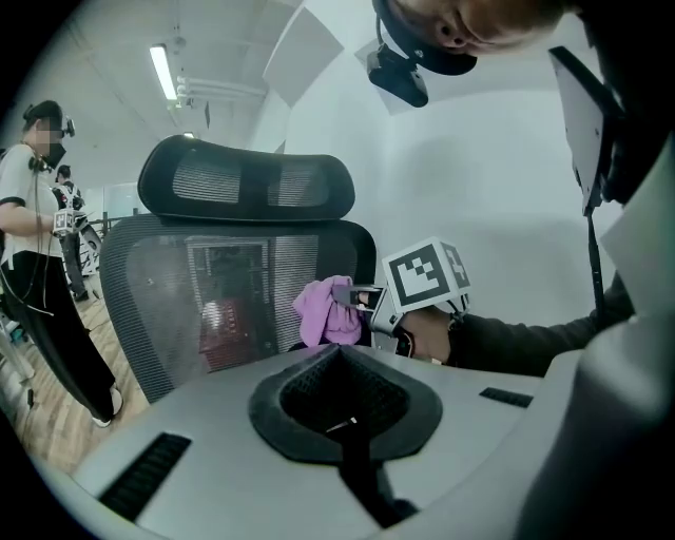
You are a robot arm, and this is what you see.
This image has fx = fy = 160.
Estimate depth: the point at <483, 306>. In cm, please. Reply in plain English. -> The distance between the lens and the point at <483, 306> is 24.8 centimetres.
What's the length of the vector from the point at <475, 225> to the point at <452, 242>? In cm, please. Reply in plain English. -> The actual distance between the point at <475, 225> and the point at <452, 242> is close to 5.8 centimetres.
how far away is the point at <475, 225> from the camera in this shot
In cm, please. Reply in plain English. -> The range from the camera to the point at <475, 225> is 25.4 centimetres.
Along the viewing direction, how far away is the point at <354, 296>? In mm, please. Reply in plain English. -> The depth of the point at <354, 296> is 230 millimetres.
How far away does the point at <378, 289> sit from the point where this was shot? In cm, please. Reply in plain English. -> The range from the camera to the point at <378, 289> is 20.9 centimetres.
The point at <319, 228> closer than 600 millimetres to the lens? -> Yes.
